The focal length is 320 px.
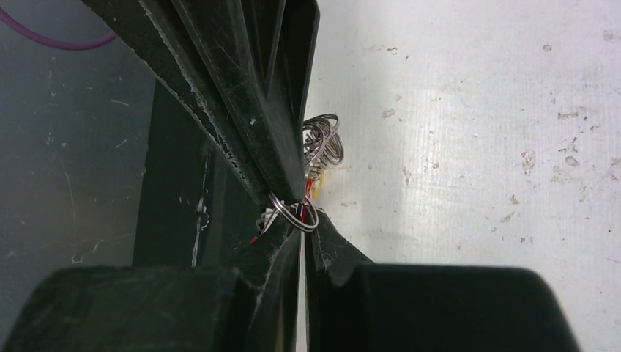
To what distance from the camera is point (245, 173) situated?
3.99 inches

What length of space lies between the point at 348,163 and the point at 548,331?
266 mm

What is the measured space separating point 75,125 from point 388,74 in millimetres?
349

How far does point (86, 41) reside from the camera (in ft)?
1.21

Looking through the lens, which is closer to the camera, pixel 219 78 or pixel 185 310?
pixel 185 310

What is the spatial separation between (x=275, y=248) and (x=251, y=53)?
5.6 cm

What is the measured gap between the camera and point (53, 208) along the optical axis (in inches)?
13.86

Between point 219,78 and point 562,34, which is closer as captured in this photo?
point 219,78

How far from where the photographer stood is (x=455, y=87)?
0.931 feet

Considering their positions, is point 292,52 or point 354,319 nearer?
point 354,319

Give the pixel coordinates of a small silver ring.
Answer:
(293, 213)

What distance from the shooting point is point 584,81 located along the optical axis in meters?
0.26

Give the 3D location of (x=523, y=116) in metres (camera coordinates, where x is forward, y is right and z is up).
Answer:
(0.270, 0.185, 0.051)

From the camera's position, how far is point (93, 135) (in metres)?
0.35

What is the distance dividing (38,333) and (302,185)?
0.288ft

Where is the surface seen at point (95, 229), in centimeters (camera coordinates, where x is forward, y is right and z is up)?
(33.8, -22.8, -5.8)

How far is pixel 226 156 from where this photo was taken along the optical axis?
0.10 m

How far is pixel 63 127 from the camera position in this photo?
0.36m

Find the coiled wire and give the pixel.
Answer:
(323, 140)
